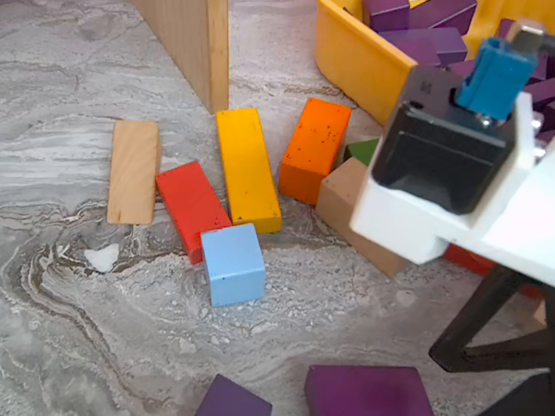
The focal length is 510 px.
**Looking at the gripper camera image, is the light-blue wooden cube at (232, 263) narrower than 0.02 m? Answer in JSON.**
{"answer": false}

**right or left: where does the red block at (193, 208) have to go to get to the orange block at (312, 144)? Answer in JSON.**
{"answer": "right"}

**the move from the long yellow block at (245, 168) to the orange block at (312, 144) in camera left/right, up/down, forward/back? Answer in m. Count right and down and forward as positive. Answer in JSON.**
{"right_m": 0.040, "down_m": -0.013, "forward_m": -0.011}

